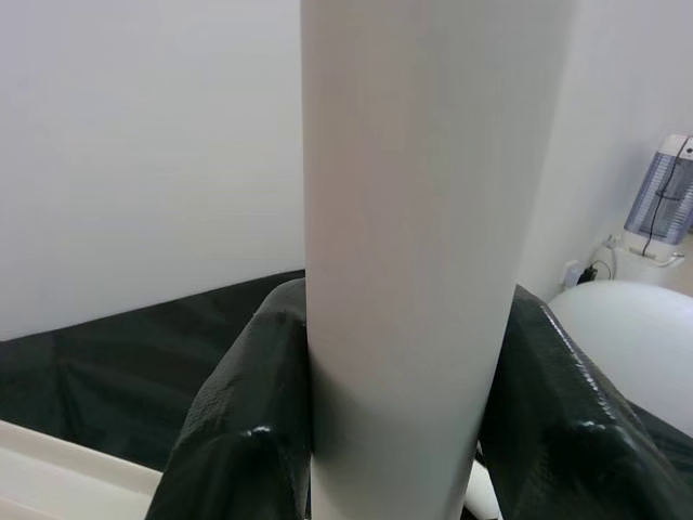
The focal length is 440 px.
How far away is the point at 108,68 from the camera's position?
448mm

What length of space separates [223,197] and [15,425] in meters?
0.334

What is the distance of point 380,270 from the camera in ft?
0.186

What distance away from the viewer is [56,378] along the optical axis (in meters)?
0.442

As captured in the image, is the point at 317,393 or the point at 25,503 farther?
the point at 25,503

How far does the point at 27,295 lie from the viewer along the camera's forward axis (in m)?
0.471

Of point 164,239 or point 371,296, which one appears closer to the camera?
point 371,296

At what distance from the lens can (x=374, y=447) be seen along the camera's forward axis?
2.69 inches

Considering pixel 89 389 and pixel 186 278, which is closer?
pixel 89 389

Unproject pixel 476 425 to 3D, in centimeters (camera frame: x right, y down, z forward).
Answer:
(2.0, 2.7, 7.1)

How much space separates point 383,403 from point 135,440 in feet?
1.337

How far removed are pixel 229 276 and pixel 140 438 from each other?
0.289 metres

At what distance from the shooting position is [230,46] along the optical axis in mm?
517

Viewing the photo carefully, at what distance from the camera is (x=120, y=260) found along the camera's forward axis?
52.7cm

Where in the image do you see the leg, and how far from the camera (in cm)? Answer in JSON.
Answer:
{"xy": [412, 249], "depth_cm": 5.6}

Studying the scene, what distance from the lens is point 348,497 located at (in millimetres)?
76

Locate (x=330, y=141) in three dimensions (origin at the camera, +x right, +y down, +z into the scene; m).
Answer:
(-0.003, -0.015, 0.057)

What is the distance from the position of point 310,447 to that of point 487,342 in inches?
1.31
